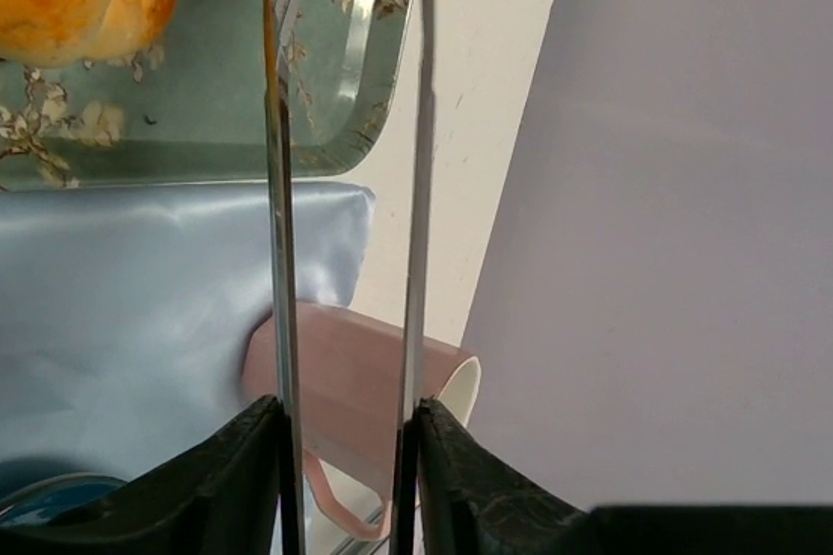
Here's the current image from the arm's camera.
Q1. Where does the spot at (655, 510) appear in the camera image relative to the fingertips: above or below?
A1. Below

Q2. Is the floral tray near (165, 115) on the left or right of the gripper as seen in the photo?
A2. Left

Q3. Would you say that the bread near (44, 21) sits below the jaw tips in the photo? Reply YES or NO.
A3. NO

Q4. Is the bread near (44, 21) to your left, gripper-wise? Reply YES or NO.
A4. YES

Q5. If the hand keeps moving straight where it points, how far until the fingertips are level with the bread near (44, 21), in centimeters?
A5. 5.9 centimeters

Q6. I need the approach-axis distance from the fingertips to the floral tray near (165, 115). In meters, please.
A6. 0.120 meters

